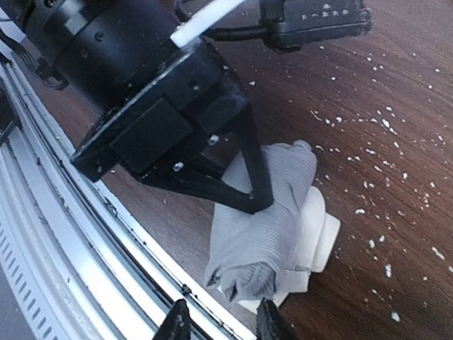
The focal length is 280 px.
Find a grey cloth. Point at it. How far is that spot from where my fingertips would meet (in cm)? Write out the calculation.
Where the fingertips would meet: at (223, 312), depth: about 9.2 cm
Grey cloth: at (251, 245), depth: about 14.6 cm
Forward = object depth - fingertip depth = 14.6 - 9.2 = 5.4 cm
Right of the fingertips: about 1.6 cm
Down from the fingertips: about -0.9 cm
Total distance = sqrt(forward^2 + right^2 + down^2) = sqrt(5.4^2 + 1.6^2 + (-0.9)^2) = 5.7 cm
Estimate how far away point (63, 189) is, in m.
0.25
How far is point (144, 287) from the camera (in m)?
0.20
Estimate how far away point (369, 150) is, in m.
0.19
